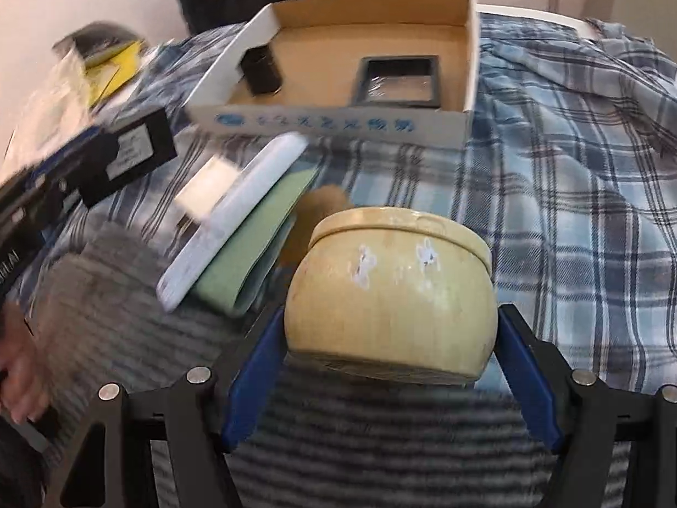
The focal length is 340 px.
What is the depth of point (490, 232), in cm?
20.2
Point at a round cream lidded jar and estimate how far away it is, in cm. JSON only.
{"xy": [392, 292], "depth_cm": 8.7}
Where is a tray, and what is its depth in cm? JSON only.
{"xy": [334, 121], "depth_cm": 23.2}
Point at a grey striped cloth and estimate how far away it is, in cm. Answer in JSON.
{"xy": [389, 457], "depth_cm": 12.5}
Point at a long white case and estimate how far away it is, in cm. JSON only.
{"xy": [235, 226], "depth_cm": 19.0}
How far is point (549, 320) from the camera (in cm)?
16.5
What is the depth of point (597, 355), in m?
0.150
